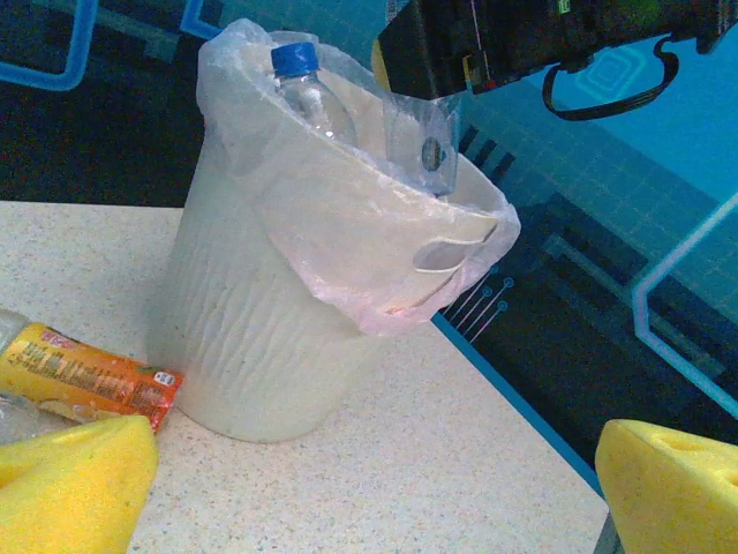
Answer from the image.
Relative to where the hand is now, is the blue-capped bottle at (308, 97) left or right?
Left
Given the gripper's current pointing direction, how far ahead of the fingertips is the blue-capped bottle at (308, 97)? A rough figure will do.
25 cm
